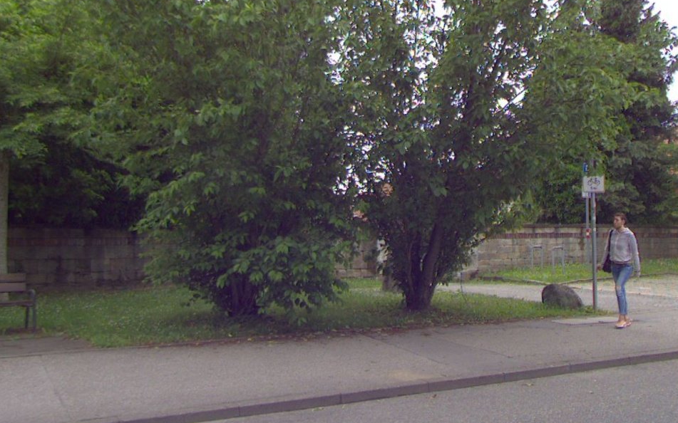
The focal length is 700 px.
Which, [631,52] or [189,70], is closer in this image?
[189,70]

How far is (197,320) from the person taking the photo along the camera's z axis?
985 cm

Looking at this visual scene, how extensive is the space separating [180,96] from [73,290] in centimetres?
620

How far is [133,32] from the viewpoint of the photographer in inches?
345

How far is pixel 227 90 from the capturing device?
973cm

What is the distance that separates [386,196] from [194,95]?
2.94 meters

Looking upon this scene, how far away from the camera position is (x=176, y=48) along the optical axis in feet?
29.1

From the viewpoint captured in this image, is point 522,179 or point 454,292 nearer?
point 522,179

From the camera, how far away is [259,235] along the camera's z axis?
9682 mm

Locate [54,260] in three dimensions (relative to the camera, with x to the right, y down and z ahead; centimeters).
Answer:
(-594, 99, 1499)

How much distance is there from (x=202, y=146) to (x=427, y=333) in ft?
12.7

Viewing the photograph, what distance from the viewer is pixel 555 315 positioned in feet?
37.4

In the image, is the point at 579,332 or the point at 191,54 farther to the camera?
the point at 579,332

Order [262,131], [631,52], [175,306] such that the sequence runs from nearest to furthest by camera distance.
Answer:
[262,131] → [631,52] → [175,306]

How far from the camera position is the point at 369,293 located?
45.1ft

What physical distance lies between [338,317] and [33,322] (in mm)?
4398

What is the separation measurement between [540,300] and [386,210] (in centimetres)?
416

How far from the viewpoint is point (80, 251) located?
50.0ft

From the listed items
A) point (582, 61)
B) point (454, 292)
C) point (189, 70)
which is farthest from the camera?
point (454, 292)

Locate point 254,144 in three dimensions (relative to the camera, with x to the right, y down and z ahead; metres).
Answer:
(-1.11, -0.84, 9.26)

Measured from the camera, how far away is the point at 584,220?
69.1 ft

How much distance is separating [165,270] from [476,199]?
174 inches

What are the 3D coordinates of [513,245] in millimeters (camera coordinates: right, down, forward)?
(5574, 1034, 22159)
